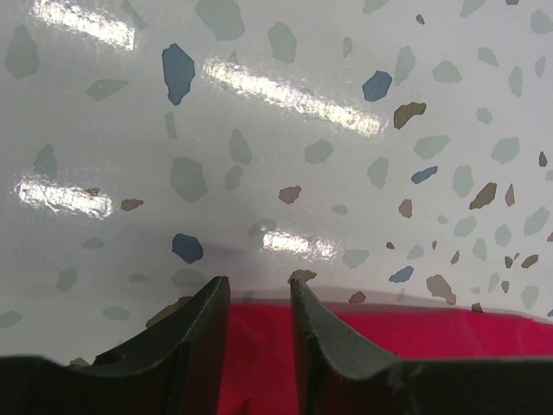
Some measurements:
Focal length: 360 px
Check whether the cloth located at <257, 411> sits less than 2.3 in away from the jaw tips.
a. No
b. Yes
a. No
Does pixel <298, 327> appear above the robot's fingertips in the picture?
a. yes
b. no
b. no
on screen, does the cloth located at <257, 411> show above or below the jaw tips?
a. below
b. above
a. below
